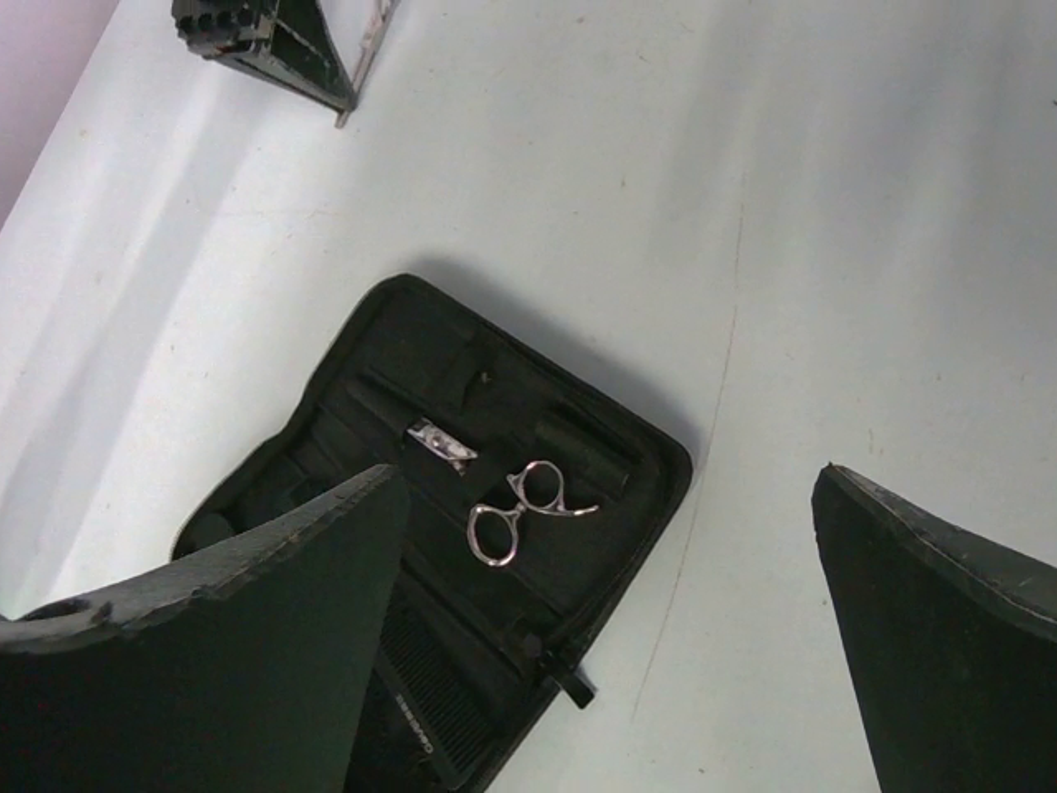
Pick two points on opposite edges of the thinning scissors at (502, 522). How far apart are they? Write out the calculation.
True span ≈ 5.3 cm
Edge pixels: (468, 543), (563, 486)
Span in pixels = sqrt((563 - 468)^2 + (543 - 486)^2) = 111 px
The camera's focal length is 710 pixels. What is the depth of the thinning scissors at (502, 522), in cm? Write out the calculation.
Distance from the camera = focal length * true span / span in pixels = 710 * 5.3 / 111 = 33.9 cm
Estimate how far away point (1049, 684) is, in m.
0.070
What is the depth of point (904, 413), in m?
0.291
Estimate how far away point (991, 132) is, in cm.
31.3
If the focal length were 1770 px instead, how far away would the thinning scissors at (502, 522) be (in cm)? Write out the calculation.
Distance from the camera = focal length * true span / span in pixels = 1770 * 5.3 / 111 = 84.5 cm
